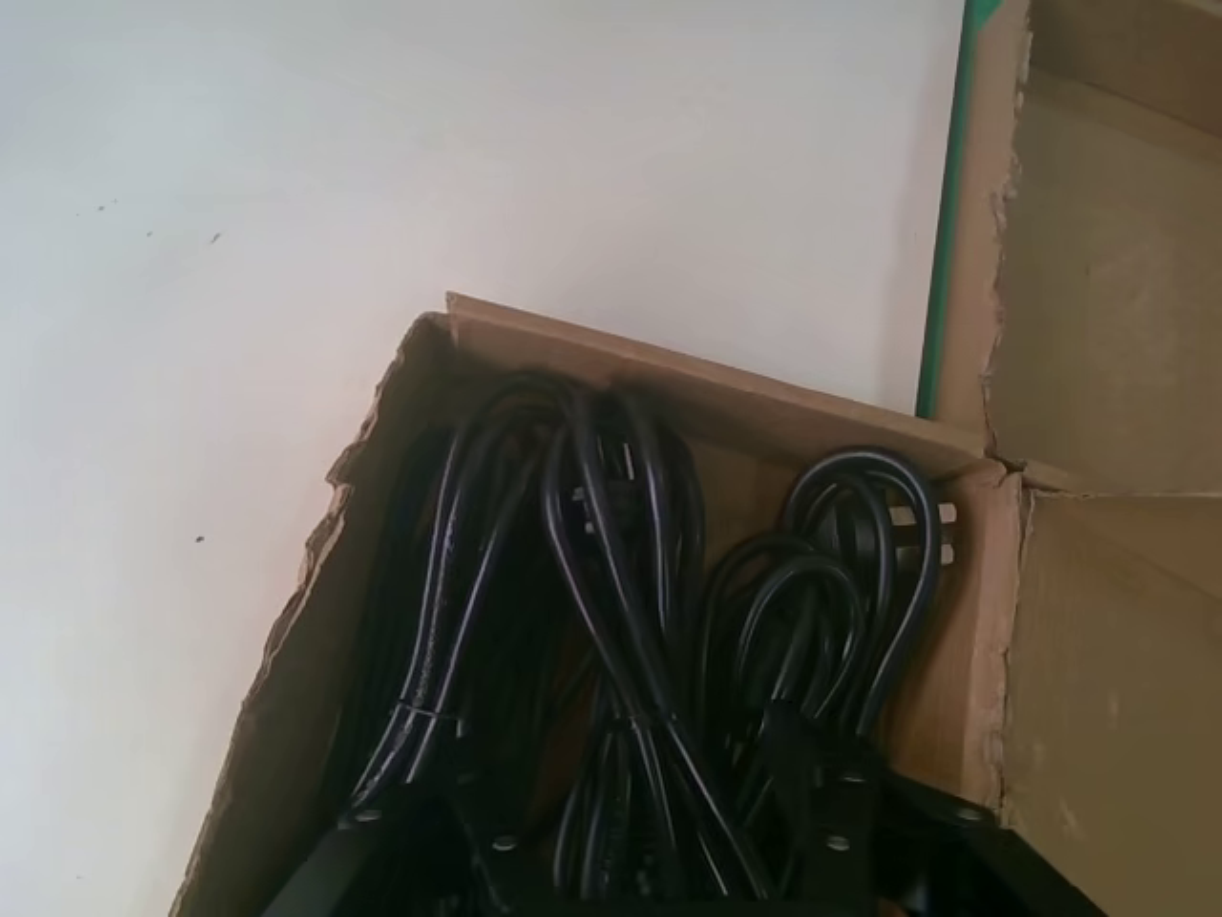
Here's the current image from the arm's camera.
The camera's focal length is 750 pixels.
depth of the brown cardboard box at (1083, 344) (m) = 0.326
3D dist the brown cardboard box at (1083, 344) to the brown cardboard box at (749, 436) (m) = 0.179
